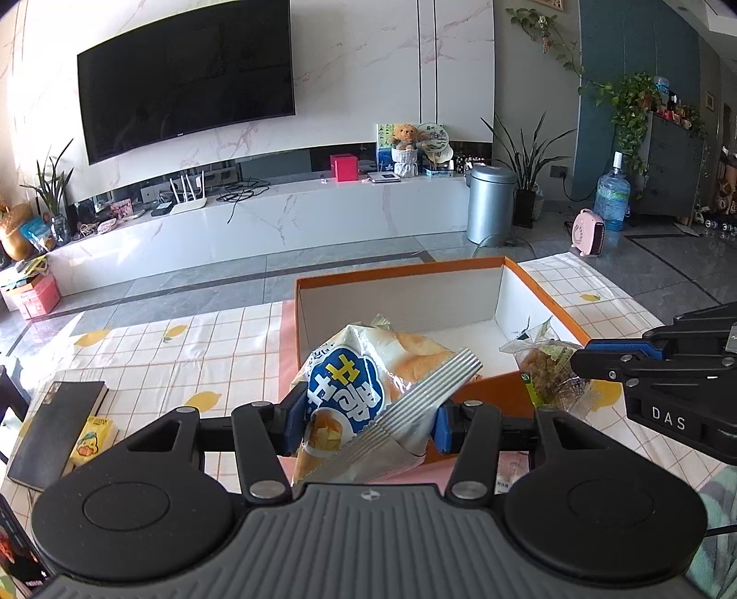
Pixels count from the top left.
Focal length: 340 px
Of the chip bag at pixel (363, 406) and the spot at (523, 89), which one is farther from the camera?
The spot at (523, 89).
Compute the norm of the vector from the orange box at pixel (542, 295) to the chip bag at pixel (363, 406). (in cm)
About 33.4 cm.
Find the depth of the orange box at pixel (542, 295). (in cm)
About 38.3 cm.
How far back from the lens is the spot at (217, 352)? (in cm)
About 47.2 cm.
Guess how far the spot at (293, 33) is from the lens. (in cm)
About 129.2 cm.
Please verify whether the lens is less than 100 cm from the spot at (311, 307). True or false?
True.
